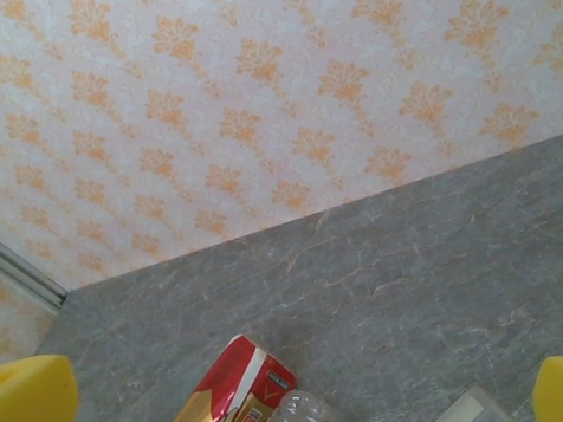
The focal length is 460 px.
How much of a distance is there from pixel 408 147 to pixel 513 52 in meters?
0.152

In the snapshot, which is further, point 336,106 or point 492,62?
point 336,106

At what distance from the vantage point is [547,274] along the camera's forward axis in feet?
1.294

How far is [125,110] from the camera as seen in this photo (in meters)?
0.587

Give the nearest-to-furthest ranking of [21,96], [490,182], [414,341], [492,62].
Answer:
[414,341], [492,62], [490,182], [21,96]

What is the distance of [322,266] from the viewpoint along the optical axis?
55.9 centimetres

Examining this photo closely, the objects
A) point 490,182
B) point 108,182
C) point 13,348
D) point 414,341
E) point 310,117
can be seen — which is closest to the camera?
point 414,341

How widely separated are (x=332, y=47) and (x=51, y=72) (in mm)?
344

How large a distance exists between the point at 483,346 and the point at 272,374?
0.189m

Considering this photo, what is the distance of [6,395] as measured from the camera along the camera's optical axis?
0.076 metres

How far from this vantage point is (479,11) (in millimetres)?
423

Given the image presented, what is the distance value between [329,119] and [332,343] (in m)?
0.252

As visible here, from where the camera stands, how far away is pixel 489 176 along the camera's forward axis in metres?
0.508

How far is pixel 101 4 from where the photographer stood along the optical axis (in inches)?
19.37

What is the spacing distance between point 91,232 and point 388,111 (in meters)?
0.531

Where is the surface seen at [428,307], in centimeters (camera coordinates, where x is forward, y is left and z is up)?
(43.9, -14.2, -9.3)

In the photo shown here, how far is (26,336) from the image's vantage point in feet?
2.879

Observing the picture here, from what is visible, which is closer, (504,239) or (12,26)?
(504,239)

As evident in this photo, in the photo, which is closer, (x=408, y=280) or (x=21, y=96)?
(x=408, y=280)

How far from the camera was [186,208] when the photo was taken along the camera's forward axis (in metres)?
0.696

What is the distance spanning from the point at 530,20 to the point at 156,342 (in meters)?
0.583

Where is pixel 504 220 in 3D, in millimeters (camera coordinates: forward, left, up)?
(458, -227, -10)

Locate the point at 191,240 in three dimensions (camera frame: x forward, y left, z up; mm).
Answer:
(746, 143, -47)
